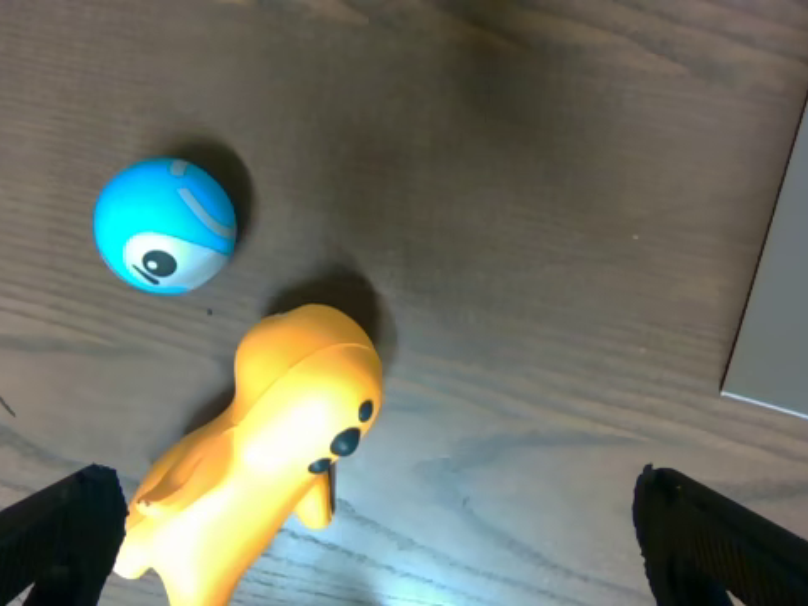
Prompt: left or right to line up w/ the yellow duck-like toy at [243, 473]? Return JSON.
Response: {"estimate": "left"}

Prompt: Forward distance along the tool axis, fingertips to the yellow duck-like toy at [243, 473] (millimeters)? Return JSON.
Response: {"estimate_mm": 88}

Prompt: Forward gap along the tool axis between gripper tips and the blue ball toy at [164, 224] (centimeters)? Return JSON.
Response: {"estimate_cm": 13.6}

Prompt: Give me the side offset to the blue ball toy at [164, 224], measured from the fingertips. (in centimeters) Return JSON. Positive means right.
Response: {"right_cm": -8.2}

